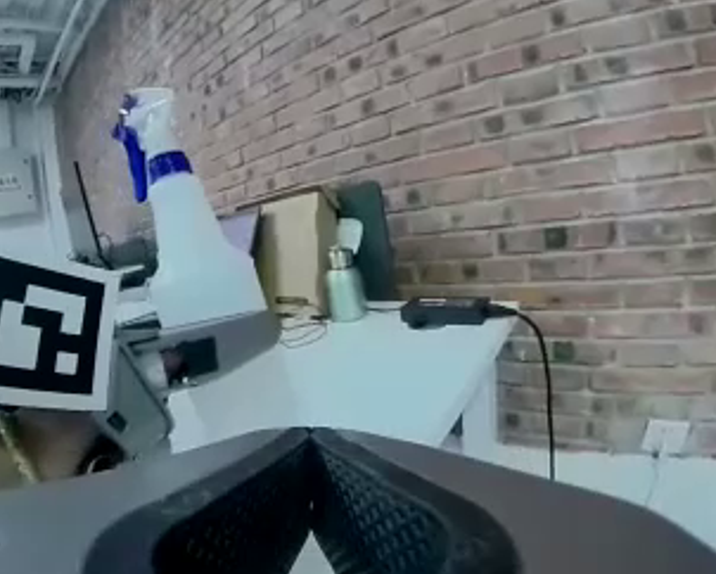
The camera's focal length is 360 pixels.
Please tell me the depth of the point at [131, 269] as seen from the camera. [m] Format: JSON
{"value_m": 1.345}

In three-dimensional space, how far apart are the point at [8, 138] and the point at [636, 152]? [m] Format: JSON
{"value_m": 3.806}

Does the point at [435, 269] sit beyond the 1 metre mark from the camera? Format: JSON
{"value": false}

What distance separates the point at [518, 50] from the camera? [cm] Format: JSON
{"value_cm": 57.2}

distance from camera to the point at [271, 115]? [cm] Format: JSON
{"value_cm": 94.0}

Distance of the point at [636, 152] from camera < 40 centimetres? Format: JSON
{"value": false}

